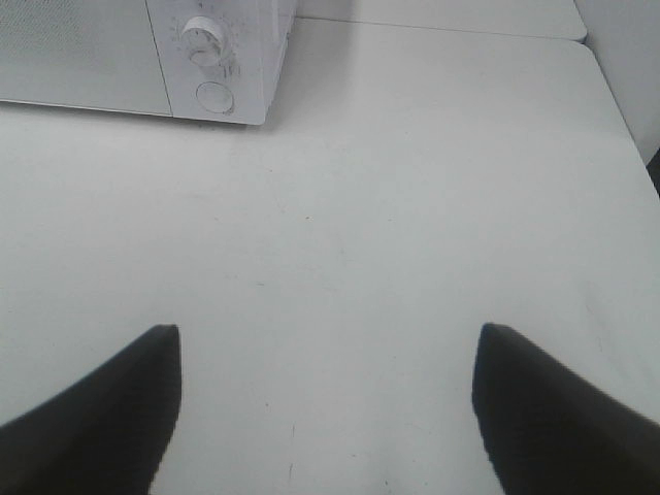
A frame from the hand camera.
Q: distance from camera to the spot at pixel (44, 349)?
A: 0.377 m
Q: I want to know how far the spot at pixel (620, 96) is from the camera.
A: 0.603 m
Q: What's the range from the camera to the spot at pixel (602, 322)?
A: 0.417 m
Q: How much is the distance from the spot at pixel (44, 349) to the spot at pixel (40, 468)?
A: 0.362 m
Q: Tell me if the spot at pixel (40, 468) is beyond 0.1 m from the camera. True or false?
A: false
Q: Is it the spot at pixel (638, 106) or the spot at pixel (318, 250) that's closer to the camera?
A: the spot at pixel (318, 250)
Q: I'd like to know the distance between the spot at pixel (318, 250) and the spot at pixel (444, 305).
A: 0.116 m
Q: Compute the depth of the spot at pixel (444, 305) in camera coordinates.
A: 0.417 m
